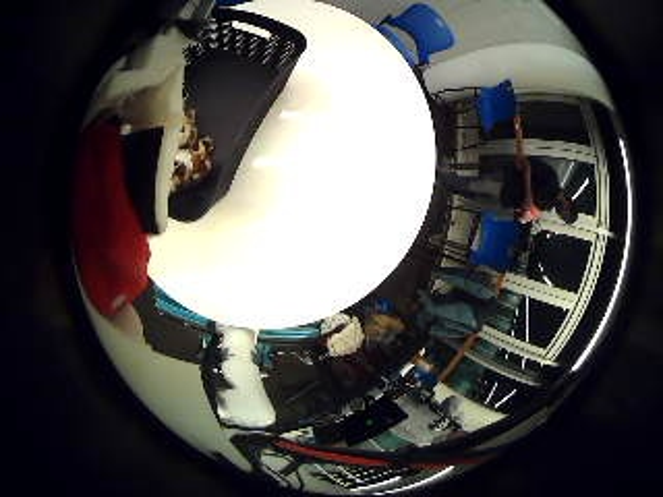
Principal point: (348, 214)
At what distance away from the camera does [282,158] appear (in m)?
0.319

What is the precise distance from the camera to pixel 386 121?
440mm

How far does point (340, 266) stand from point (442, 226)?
7.246 feet

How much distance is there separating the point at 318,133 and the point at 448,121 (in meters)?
2.573

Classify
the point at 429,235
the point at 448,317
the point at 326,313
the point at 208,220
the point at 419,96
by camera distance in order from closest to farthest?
the point at 208,220 < the point at 326,313 < the point at 419,96 < the point at 448,317 < the point at 429,235

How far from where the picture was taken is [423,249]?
176.8 centimetres

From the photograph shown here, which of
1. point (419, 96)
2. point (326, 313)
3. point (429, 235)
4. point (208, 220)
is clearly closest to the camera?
point (208, 220)

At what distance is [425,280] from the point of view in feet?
6.877

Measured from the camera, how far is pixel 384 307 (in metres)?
1.196

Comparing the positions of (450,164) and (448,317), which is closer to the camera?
(448,317)

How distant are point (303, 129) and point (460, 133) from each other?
9.709 ft

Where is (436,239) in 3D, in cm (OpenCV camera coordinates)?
(125.7, 40.6, 207.6)

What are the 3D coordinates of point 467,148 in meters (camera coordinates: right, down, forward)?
(1.343, -0.727, 1.433)

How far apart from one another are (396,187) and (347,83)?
35.3cm

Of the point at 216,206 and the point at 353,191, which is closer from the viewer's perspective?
the point at 216,206

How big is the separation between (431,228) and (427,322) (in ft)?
3.914

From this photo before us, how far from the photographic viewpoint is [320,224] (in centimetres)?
38.6

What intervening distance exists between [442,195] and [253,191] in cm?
230.9

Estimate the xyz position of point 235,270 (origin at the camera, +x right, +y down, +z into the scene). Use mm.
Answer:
(-266, 136, 292)

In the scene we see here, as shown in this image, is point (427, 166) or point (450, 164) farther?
point (450, 164)

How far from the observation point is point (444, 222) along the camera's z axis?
213.9 centimetres

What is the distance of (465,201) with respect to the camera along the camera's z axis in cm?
195.6

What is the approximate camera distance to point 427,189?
593 mm
